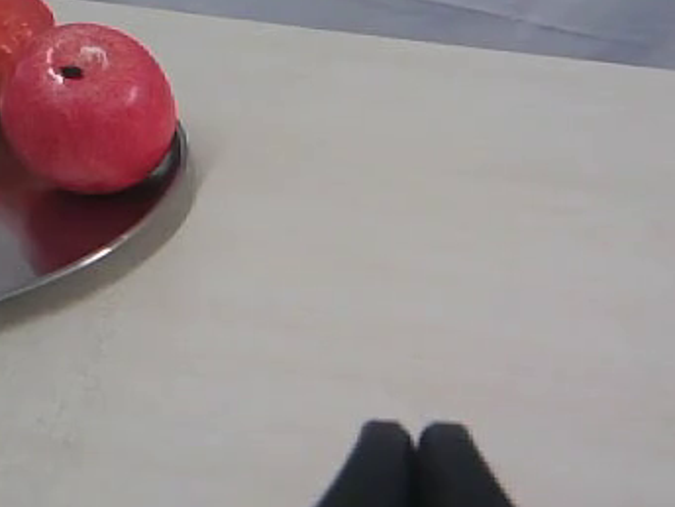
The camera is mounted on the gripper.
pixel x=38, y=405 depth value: 38 cm
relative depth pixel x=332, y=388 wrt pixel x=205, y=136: -17 cm
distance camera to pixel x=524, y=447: 36 cm
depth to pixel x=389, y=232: 48 cm
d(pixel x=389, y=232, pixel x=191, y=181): 11 cm
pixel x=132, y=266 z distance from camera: 45 cm
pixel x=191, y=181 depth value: 52 cm
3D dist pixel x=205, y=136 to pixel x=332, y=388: 22 cm
